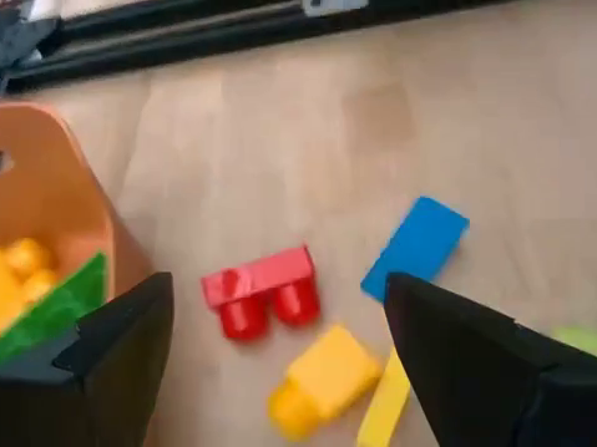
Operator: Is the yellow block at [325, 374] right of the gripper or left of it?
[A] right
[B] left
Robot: A
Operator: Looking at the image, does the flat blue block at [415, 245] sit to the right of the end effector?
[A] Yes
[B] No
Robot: A
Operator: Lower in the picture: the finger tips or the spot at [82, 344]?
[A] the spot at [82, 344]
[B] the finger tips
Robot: A
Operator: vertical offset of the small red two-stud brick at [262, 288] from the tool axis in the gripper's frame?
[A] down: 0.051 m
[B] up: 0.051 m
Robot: A
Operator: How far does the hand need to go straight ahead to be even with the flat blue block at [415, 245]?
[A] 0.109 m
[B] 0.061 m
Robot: A
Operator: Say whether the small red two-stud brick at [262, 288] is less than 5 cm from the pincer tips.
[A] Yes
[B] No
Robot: B
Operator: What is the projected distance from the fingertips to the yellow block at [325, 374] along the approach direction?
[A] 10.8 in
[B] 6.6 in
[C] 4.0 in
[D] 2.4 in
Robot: D
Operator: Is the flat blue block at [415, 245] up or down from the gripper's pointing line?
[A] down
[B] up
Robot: A
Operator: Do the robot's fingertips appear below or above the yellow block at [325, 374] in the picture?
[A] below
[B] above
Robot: B
